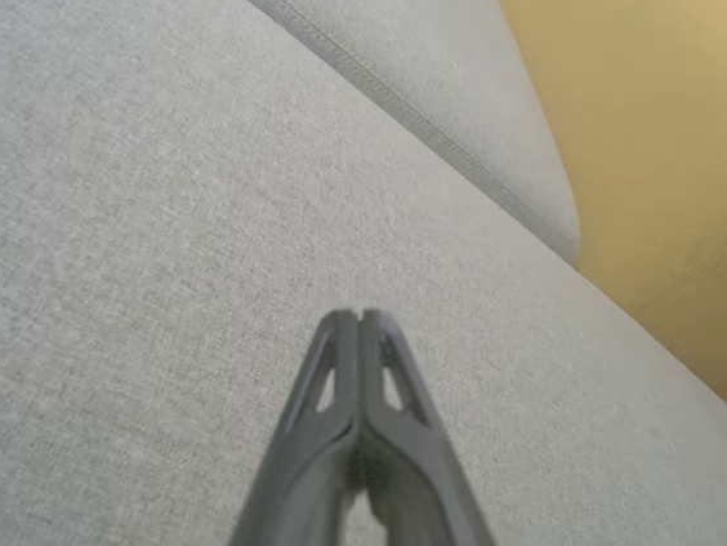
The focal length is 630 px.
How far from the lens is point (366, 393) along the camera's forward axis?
8.4 centimetres

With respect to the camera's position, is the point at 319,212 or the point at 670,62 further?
the point at 670,62

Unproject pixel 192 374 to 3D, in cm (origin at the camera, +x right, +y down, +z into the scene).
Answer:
(-5.2, 3.1, 19.1)

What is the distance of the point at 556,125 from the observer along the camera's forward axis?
101.8 centimetres

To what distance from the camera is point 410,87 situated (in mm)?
614

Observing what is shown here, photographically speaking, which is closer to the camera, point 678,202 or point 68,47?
point 68,47

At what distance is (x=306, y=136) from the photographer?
1.052 ft

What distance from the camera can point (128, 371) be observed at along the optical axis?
177 mm

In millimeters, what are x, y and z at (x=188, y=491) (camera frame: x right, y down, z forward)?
(-48, 60, 171)

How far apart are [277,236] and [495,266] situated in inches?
6.94

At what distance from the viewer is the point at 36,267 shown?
176 mm

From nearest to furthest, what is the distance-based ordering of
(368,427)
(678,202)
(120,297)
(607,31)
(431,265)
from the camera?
1. (368,427)
2. (120,297)
3. (431,265)
4. (678,202)
5. (607,31)

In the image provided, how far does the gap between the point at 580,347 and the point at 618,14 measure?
862 mm

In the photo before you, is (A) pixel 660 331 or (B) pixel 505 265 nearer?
(B) pixel 505 265

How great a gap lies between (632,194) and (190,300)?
736 millimetres

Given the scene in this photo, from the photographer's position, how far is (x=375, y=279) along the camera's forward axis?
0.934 feet

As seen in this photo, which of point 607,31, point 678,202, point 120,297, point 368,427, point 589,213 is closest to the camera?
point 368,427

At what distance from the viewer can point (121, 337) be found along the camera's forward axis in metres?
0.182

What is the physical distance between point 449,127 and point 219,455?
20.06 inches

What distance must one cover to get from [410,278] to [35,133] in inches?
6.79

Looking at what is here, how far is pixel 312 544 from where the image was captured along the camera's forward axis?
0.211 feet

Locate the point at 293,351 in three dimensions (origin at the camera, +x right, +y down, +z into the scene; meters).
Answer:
(-0.025, 0.028, 0.225)

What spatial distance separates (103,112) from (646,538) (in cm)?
32.3
